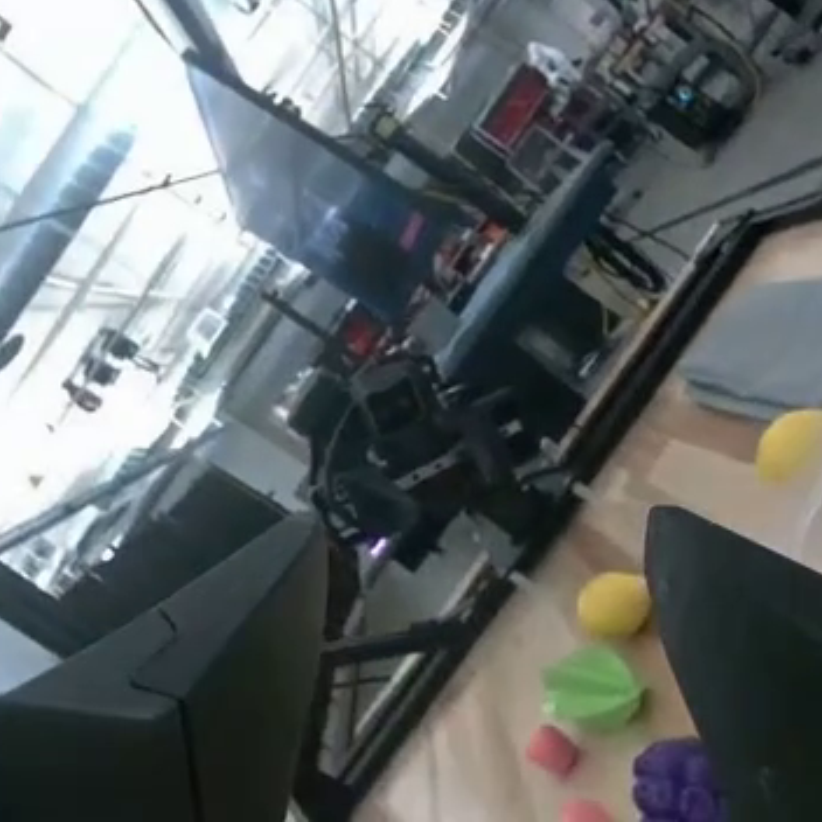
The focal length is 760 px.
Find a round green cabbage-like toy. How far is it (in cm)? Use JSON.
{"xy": [591, 690], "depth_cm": 45.2}
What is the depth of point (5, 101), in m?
3.671
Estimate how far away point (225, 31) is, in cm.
426.2
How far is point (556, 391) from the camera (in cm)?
115.0
